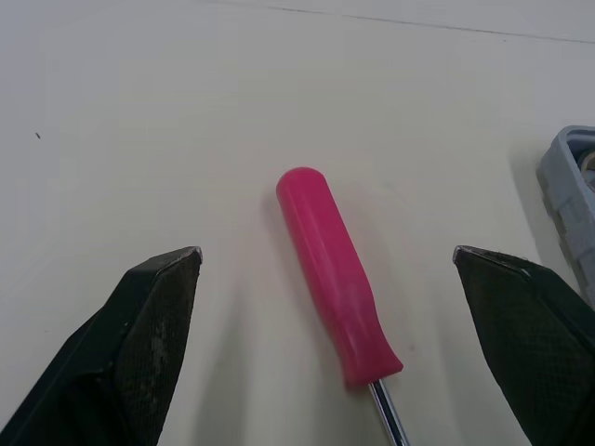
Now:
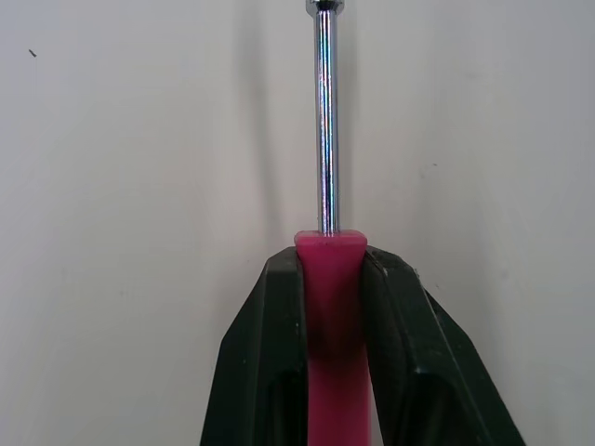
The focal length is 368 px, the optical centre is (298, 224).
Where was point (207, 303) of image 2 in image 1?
hidden
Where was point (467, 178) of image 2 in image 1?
[384, 270]
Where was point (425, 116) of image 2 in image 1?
[350, 217]
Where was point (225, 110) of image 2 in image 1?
[184, 197]
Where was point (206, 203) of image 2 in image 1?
hidden
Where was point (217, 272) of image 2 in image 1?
hidden
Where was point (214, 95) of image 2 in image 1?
[177, 185]
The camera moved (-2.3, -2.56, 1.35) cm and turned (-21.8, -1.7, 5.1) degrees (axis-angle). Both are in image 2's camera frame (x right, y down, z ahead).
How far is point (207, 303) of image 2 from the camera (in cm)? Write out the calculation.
In image 1: hidden, so can't triangulate
Depth by eye ≈ 12.8 cm
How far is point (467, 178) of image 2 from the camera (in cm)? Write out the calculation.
In image 1: (384, 270)
Lens distortion: small
Corrected for the turn = (384, 270) rotated by (21.8, 1.7, -5.1) degrees = (396, 119)
Disparity in x = 396 - 467 = -71 px
Pixels from centre = 396 - 298 = 98 px
Depth = (focal length × move right - pixels from centre × move ahead) / disparity = (368 × (-2.3) - 98 × 1.35) / (-71) = (-846.4 - 132.3) / (-71) = -978.7 / (-71) = 13.8 cm
